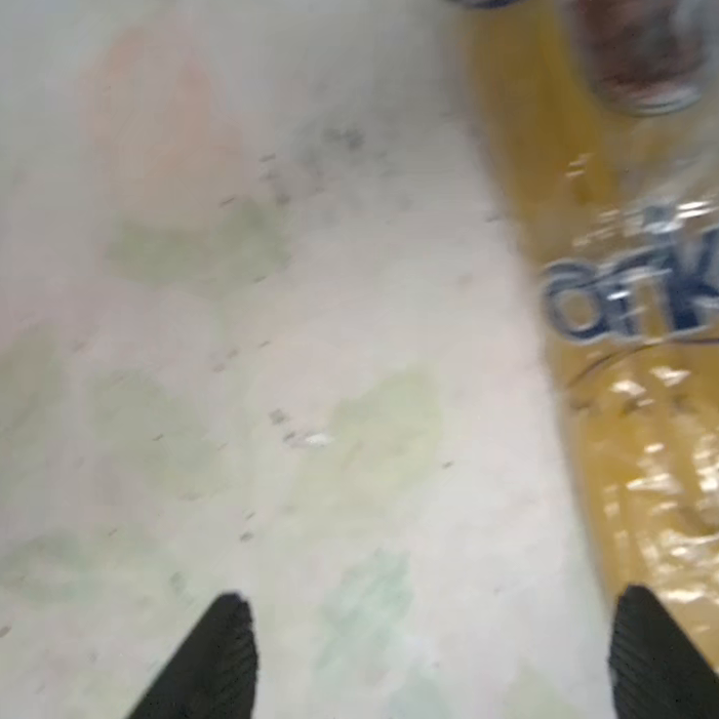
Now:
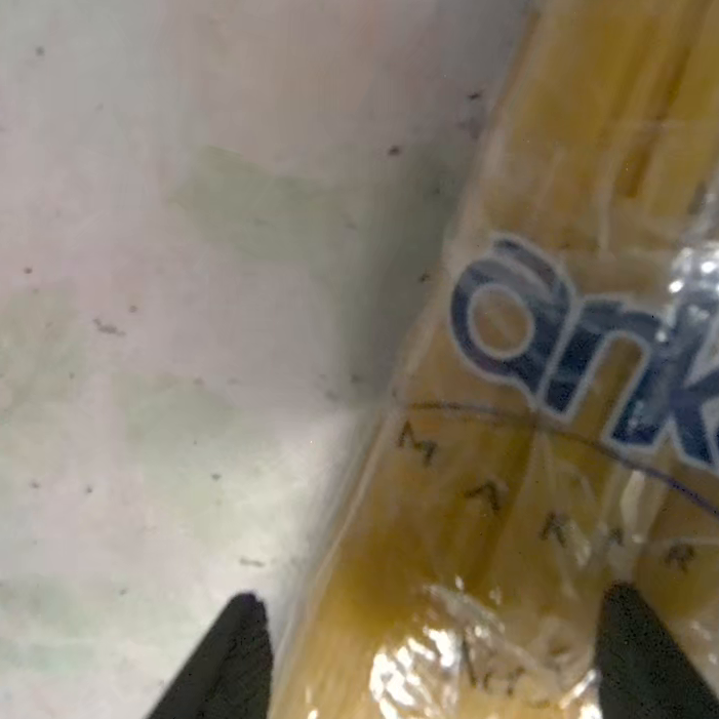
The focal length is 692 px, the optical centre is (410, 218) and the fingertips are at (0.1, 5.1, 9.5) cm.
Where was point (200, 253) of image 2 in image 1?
[125, 287]
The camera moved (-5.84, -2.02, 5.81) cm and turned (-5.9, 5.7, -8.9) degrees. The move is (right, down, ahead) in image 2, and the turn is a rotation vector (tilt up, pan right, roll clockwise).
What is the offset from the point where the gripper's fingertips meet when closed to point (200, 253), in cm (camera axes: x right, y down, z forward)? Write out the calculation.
Match in image 1: (125, 287)
Lens distortion: small
Without the rotation = (125, 287) rotated by (5.9, -5.7, 8.9) degrees = (39, 165)
Parallax in x = 39 - 200 = -161 px
Pixels from centre = 39 - 410 = -371 px
Depth = (focal length × move right - pixels from centre × move ahead) / parallax = (692 × (-5.84) - (-371) × 5.81) / (-161) = (-4041.28 - (-2155.51)) / (-161) = -1885.77 / (-161) = 11.7 cm
Right of the camera = (x - centre x) × depth / focal length = (200 - 410) × 11.7 / 692 = -3.6 cm
Down from the camera = (y - centre y) × depth / focal length = (253 - 218) × 11.7 / 692 = 0.6 cm
Offset = (right, down, depth) - fingertips = (-3.6, 0.6, 11.7) - (0.1, 5.1, 9.5) = (-3.7, -4.5, 2.2) cm
Would the fingertips close on that exact spot? no
